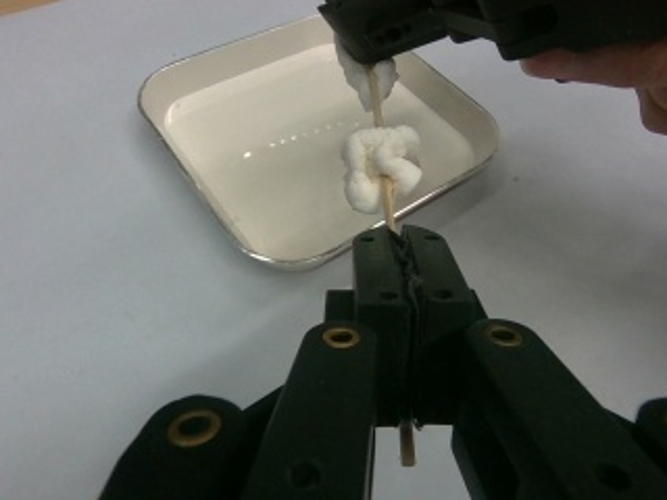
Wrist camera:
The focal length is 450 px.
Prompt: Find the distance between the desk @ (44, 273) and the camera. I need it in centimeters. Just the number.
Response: 20.2

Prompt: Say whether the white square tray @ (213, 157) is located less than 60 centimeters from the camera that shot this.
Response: yes

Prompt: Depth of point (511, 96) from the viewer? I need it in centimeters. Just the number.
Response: 27.6

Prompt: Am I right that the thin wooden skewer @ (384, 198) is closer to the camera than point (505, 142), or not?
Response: yes

